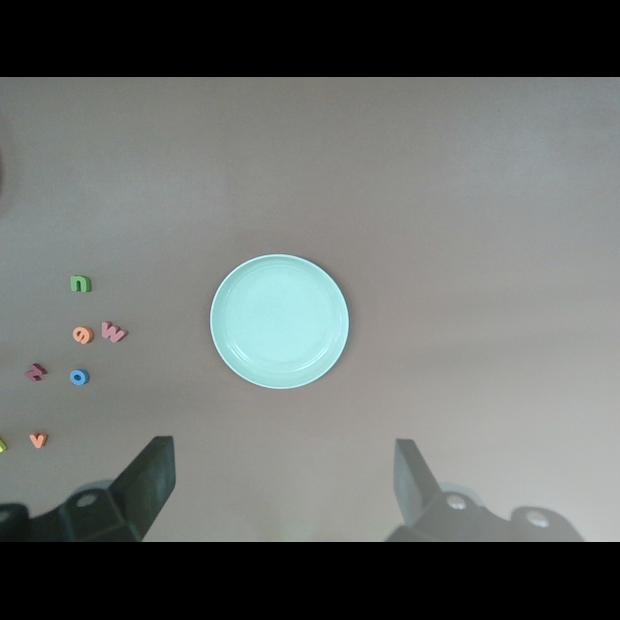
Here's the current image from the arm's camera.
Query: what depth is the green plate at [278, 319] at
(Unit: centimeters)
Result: 55.8
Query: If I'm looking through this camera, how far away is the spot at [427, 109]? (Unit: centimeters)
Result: 49.6
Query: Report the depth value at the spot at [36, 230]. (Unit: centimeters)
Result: 54.8
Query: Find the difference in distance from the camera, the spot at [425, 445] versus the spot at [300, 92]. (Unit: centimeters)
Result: 9.9
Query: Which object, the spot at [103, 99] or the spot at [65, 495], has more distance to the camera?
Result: spot at [65, 495]
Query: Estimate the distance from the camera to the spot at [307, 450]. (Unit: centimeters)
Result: 60.6
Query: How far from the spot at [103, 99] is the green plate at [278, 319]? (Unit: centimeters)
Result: 38.7
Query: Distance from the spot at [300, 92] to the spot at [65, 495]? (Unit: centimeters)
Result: 75.2
